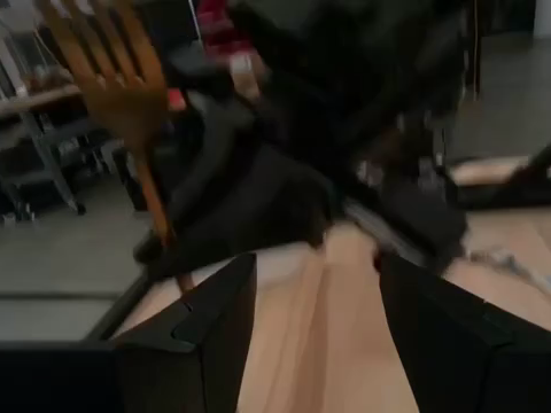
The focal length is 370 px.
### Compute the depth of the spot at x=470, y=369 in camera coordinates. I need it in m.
0.063 m

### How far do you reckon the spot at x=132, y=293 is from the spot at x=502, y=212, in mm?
536 mm

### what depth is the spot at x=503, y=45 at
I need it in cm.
519.7 cm

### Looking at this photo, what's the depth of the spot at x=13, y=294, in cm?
230.8 cm

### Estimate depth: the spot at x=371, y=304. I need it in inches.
16.5 in

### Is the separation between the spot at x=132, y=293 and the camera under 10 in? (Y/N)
N

